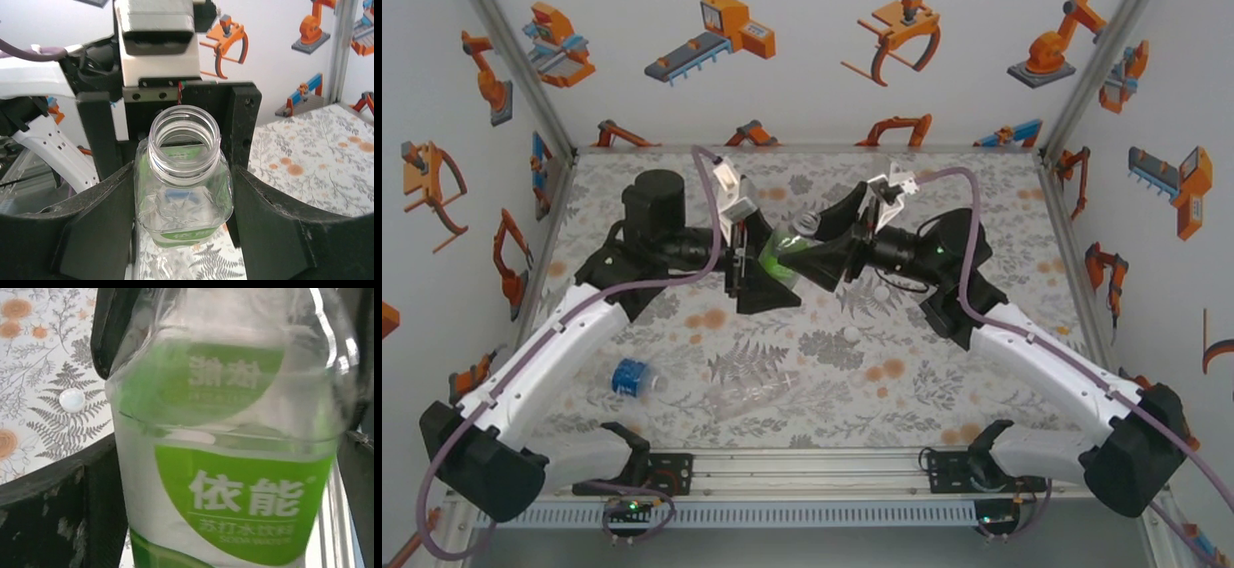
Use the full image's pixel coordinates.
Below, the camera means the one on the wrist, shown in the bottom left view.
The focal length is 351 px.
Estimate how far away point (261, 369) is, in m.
0.07
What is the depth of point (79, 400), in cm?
46.8
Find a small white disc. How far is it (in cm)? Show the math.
Location: (71, 401)
Edge pixels: (59, 400), (85, 400)
Apparent size = 85 − 59 = 26 px
True size ≈ 3.2 cm
Depth = focal length × true size ÷ apparent size = 351 × 3.2 ÷ 26 = 43.2 cm
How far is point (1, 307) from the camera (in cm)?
50.8
